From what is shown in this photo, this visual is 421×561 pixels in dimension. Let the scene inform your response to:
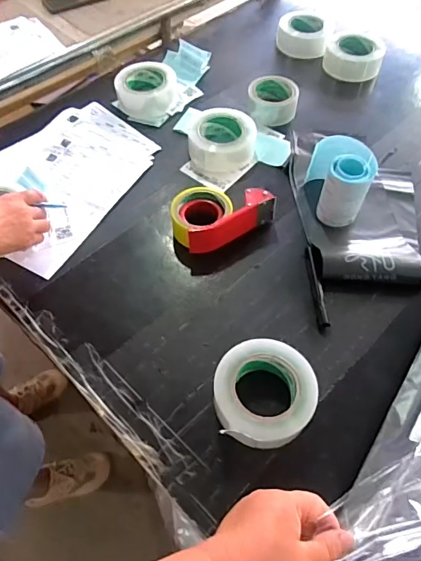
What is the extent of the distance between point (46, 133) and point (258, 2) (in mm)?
804

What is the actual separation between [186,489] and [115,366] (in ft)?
0.61

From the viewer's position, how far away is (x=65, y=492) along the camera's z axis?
1257mm

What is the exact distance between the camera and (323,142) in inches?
27.68

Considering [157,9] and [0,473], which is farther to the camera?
[157,9]

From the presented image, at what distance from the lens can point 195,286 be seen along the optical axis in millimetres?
656

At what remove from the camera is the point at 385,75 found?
994 millimetres

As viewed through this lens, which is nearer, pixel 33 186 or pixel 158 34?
pixel 33 186

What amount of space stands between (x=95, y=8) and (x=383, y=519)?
4.092 feet

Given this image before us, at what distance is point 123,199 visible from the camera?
74.8 cm

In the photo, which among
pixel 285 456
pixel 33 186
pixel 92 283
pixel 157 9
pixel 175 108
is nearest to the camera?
pixel 285 456

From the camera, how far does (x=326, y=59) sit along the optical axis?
1.00 meters

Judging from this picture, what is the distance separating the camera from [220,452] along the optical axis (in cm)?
53.6

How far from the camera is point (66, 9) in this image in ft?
3.56

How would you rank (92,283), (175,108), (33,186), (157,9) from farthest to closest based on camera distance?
(157,9), (175,108), (33,186), (92,283)

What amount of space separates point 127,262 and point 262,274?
8.39 inches

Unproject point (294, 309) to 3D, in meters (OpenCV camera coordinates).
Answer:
(0.125, 0.043, 0.636)

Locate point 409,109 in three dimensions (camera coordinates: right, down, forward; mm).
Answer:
(427, -365, 922)

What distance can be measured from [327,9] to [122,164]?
118.9cm

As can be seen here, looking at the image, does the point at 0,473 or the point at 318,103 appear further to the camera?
the point at 318,103

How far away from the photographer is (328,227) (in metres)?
0.73

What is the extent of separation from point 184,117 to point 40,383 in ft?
3.31

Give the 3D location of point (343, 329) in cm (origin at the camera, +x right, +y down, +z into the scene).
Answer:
(19.5, 7.2, 63.1)
